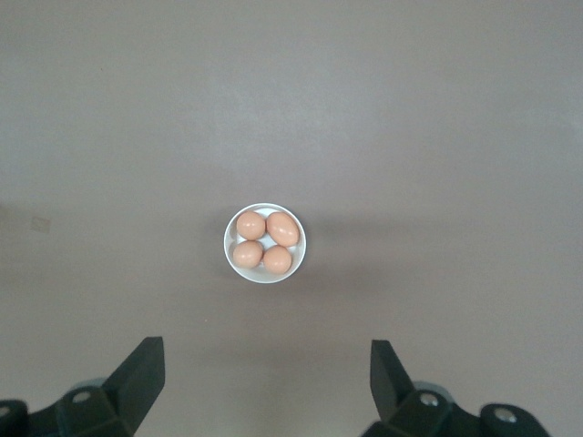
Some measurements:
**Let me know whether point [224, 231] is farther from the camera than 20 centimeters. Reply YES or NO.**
YES

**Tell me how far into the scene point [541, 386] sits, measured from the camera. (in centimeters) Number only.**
60

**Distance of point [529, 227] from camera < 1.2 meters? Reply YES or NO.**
YES

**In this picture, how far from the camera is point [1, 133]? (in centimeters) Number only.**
53

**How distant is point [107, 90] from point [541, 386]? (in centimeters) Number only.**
85

